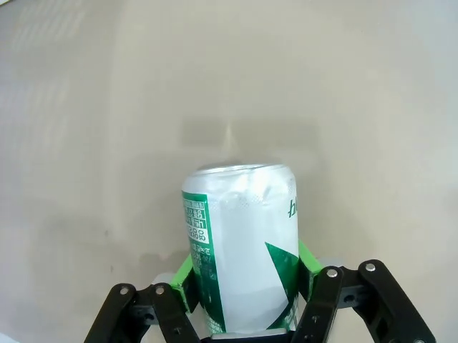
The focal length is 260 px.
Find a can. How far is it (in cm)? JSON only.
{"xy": [240, 207], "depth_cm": 9.4}
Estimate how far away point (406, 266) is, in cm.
15.4
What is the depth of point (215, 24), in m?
0.14
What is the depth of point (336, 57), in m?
0.14
